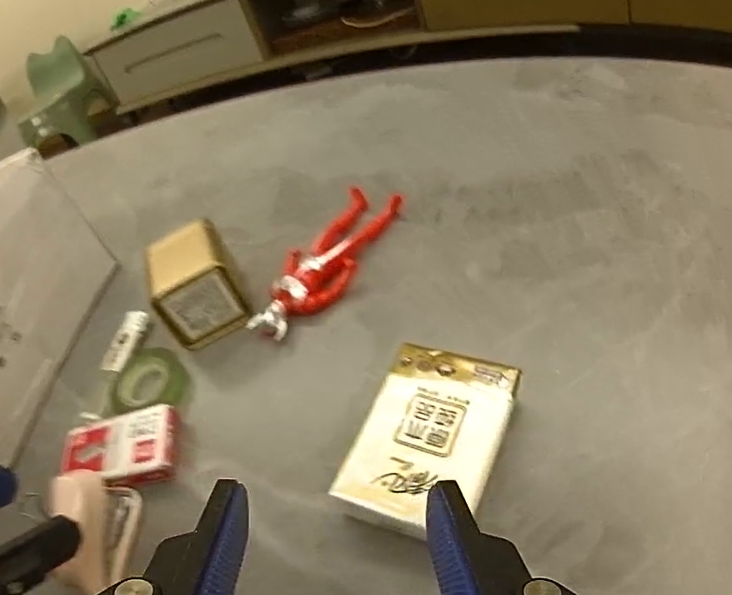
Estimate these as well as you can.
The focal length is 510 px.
I wonder if the point at (307, 165) is further away from the camera than the point at (289, 34). Write 1 for yes and 0 for no.
0

Compare the depth of the point at (678, 401) and the point at (278, 443). Which is farther?
The point at (278, 443) sits farther back.

Quick sanity check: the point at (55, 239) more than 580 millimeters out from the camera? Write 1 for yes and 0 for no.
0

Report the depth value at the point at (457, 150). Roughly is fine.
Around 360 millimeters.

What distance is the point at (358, 156) from the camera at? Roughly is fine.
Somewhere near 386 millimeters.

What's the length of the vector from the point at (55, 239) to the point at (289, 34)? Roughly is fine.
Around 1370 millimeters, point to point.

